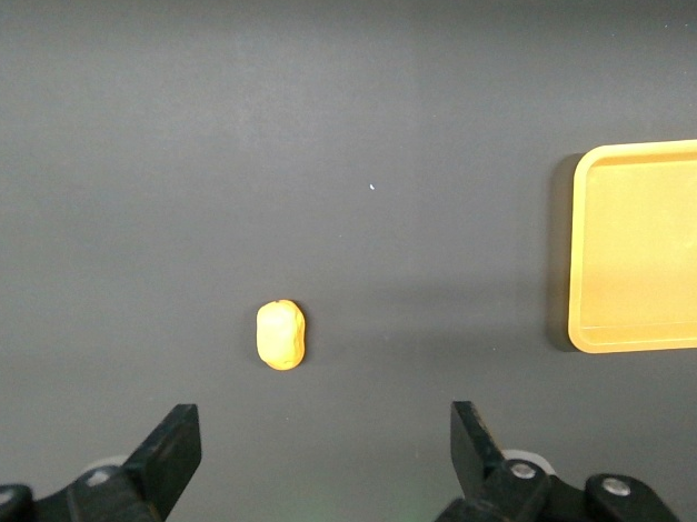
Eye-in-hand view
line length the potato seen at (280, 335) to pixel (221, 415) = 17.5 centimeters
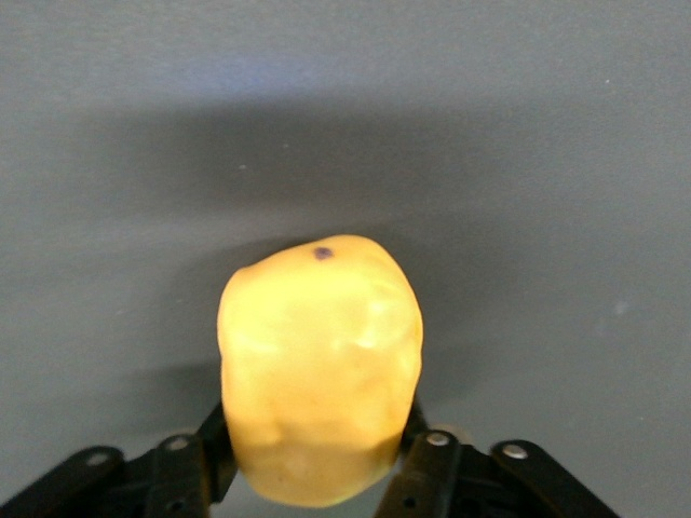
line length pixel (411, 409) to the potato seen at (321, 368) = 4.3 centimeters
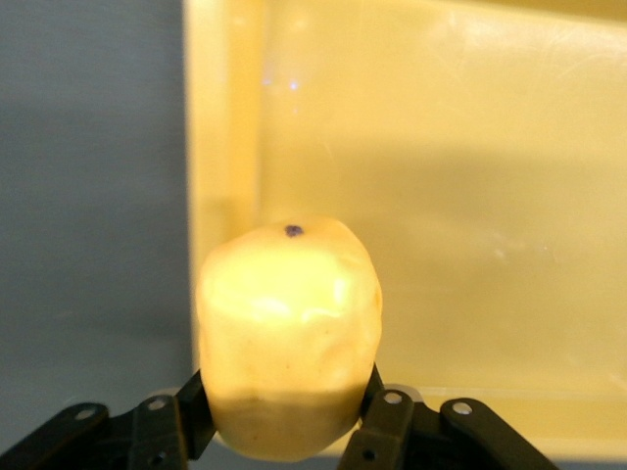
line length pixel (395, 406) to pixel (568, 131) = 15.3 centimeters
